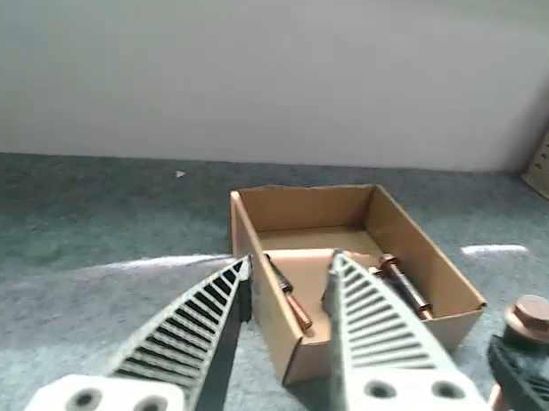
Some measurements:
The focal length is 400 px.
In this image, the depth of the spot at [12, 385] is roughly 23.1 centimetres.
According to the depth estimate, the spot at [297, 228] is 39.2 centimetres from the camera.
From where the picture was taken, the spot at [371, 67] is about 45.3 centimetres away.
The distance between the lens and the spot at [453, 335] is 29.5 centimetres.
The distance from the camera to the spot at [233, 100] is 43.8 centimetres.
